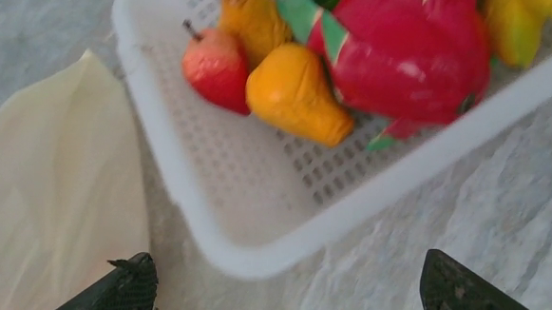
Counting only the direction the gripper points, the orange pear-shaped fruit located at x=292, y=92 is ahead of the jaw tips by 168 mm.
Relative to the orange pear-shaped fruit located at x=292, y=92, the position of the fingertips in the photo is lower.
